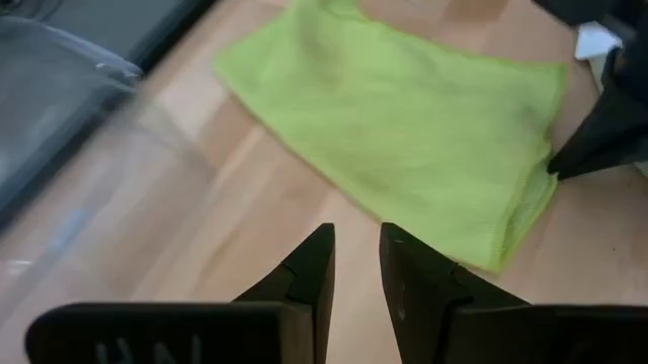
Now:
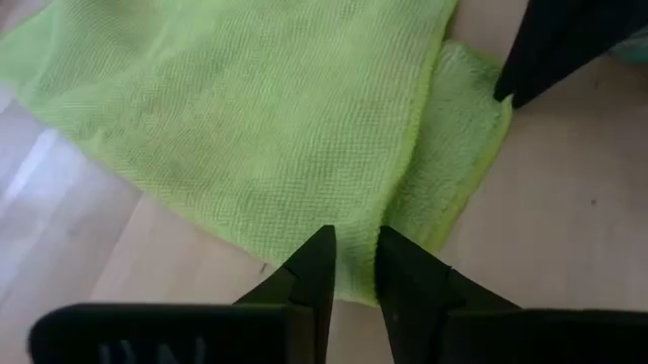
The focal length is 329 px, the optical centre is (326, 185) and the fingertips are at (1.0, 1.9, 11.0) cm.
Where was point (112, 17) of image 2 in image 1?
[313, 59]
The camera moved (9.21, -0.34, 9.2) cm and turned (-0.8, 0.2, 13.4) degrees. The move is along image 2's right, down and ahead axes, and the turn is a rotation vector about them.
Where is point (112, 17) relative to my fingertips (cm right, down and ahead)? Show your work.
Match in image 1: (313, 59)
Lens distortion: small
Corrected for the turn = (313, 59) rotated by (0.8, -0.2, -13.4) degrees = (282, 60)
Shift in x = 282 - 112 = 170 px
Pixels from centre = 282 - 326 = -44 px
Depth = (focal length × move right - pixels from centre × move ahead) / shift = (329 × 9.21 - (-44) × 9.2) / 170 = (3030.09 - (-404.8)) / 170 = 3434.89 / 170 = 20.2 cm
Right of the camera ≈ -13.3 cm
Down from the camera ≈ -10.4 cm
From the fingertips = (right, down, depth) - fingertips = (-13.3, -10.4, 20.2) - (1.0, 1.9, 11.0) = (-14.3, -12.3, 9.2) cm
Between the fingers? no
